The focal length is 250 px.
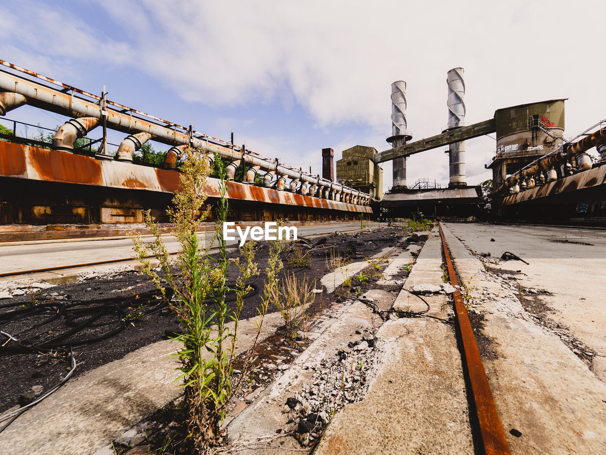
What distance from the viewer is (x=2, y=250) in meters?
4.61

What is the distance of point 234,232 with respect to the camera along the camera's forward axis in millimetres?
9309

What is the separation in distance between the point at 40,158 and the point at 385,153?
126 feet

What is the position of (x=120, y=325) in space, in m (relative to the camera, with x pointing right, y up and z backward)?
(-1.54, -0.82, -2.12)

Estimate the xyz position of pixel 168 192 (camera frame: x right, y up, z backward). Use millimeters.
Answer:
(-4196, 1088, -7934)

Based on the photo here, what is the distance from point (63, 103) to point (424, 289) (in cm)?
962

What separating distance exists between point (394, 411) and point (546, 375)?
0.82 m

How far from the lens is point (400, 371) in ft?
4.16

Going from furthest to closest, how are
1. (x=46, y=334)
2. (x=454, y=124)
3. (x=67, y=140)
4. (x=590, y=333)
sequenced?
(x=454, y=124)
(x=67, y=140)
(x=46, y=334)
(x=590, y=333)

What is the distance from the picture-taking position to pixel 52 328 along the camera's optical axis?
80.3 inches

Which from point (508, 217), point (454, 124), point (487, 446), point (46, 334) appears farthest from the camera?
point (454, 124)

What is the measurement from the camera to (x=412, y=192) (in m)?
30.9

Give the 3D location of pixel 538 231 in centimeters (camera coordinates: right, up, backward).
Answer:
(979, -19, -1044)

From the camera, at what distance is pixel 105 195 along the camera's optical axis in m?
6.92

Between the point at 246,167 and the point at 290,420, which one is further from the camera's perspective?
the point at 246,167

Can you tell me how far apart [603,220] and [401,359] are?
16448 mm

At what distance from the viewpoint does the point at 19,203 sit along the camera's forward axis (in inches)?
224

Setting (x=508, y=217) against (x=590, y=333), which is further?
(x=508, y=217)

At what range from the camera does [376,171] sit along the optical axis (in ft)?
131

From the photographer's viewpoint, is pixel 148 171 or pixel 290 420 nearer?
pixel 290 420

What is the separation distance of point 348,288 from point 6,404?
2.70 metres

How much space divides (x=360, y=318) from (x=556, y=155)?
19.4 meters

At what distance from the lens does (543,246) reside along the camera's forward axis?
232 inches
